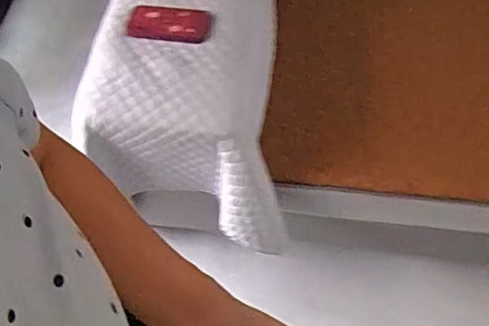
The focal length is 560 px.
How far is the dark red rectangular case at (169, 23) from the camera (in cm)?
108.7
